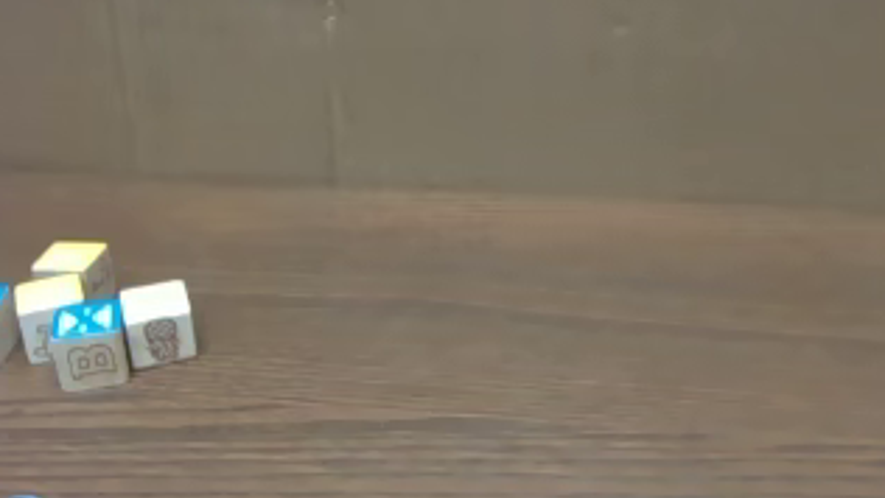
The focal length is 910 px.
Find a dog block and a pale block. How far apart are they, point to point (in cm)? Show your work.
Dog block: pixel (155, 303), depth: about 44.1 cm
Pale block: pixel (88, 345), depth: about 41.5 cm
Offset across the image: about 2.7 cm
Depth offset = 44.1 - 41.5 = 2.6 cm
Straight-line distance = sqrt(offset across the image^2 + depth offset^2) = sqrt(2.7^2 + 2.6^2) = 3.7 cm
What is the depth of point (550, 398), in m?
0.426
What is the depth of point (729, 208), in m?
0.617
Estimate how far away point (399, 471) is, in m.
0.379
